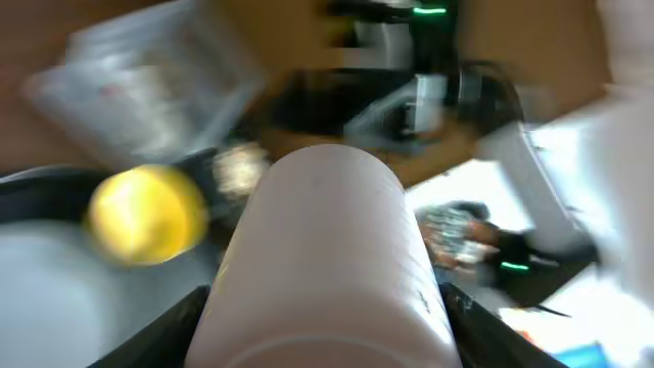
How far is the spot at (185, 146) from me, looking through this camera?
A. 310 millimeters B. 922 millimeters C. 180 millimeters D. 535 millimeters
D
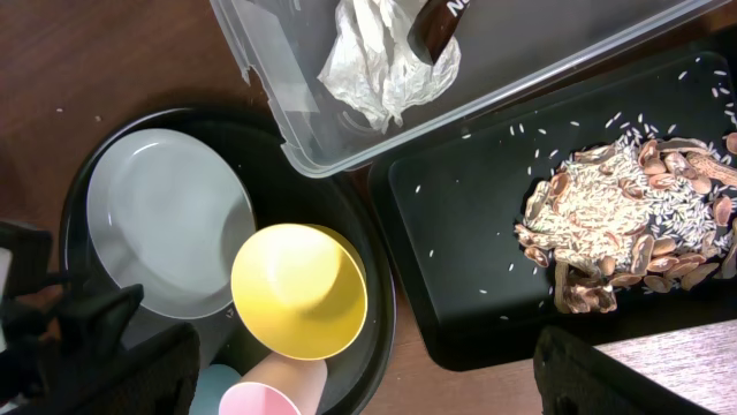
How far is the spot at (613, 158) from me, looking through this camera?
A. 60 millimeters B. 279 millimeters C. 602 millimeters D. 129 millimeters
B
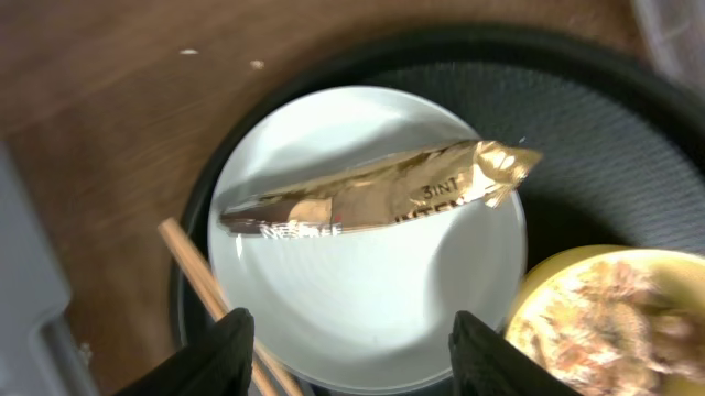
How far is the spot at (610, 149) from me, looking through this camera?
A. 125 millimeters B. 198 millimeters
B
